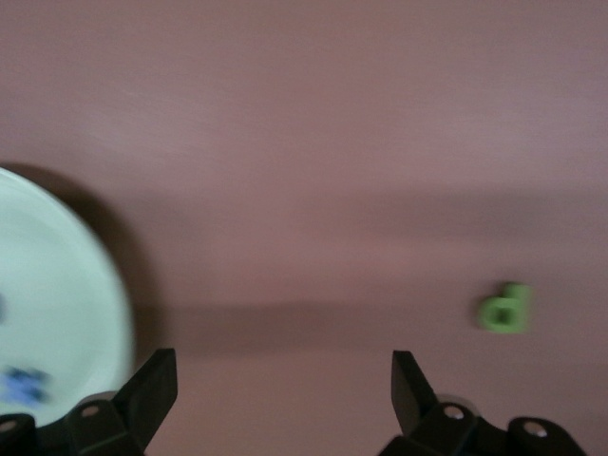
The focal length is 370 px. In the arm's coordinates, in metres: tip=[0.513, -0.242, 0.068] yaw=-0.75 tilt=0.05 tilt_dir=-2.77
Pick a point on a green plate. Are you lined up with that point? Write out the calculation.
Green plate: at (66, 330)
Going straight down, the gripper lands at: (293, 313)
Gap right in the picture: about -0.149 m
Gap up in the picture: about -0.009 m
Picture right, in the arm's axes = (cos(yaw), sin(yaw)) = (cos(-0.75), sin(-0.75)) = (0.732, -0.682)
Picture up, in the arm's axes = (-sin(yaw), cos(yaw)) = (0.682, 0.732)
Move = gap right * picture right + gap up * picture up = -0.149 * (0.732, -0.682) + (-0.009) * (0.682, 0.732) = (-0.115, 0.095) m
Goal = tip + move = (0.513, -0.242) + (-0.115, 0.095) = (0.398, -0.147) m
Length of the move = sqrt((-0.115)^2 + 0.095^2) = 0.149 m
Lined up (within 0.02 m)? 0.149 >= 0.02, so no
